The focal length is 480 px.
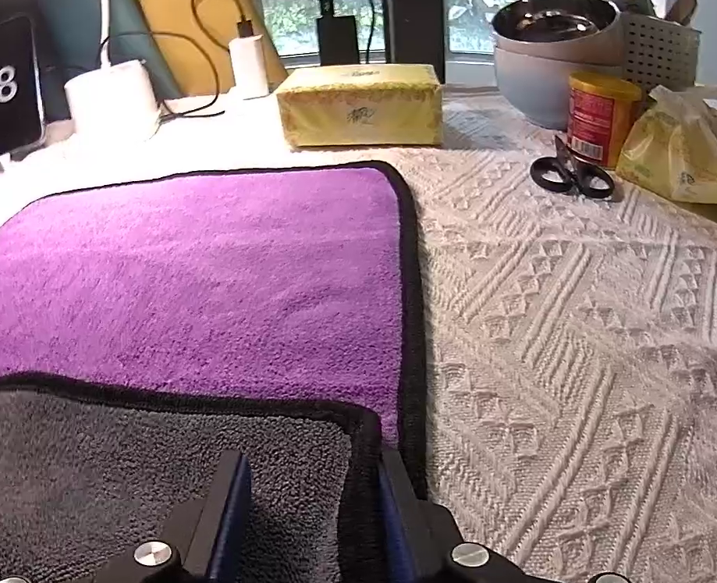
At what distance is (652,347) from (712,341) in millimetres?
37

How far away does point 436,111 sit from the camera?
332mm

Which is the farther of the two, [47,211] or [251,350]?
[47,211]

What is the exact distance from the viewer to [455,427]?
0.500 ft

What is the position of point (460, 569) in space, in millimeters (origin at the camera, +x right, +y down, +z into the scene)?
(18, 46, 70)

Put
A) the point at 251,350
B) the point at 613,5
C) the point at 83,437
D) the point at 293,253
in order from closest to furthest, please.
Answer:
the point at 83,437 < the point at 251,350 < the point at 293,253 < the point at 613,5

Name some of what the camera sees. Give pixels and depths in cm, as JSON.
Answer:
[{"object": "red tin", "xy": [601, 116], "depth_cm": 30.1}, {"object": "yellow tissue box", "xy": [363, 104], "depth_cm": 33.4}]

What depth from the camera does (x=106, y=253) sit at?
0.25 meters

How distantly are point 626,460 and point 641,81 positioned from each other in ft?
1.29

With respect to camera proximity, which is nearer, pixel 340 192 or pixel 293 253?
pixel 293 253

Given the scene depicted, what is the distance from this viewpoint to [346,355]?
0.17 m

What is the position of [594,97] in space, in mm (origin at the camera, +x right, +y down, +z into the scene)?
(171, -141, 297)

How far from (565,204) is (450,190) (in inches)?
2.85

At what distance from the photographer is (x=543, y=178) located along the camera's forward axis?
297 millimetres

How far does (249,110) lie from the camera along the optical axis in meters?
0.42

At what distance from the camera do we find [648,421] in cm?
14.5

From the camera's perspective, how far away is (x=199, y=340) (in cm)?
18.4

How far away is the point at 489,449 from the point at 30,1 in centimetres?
63.1
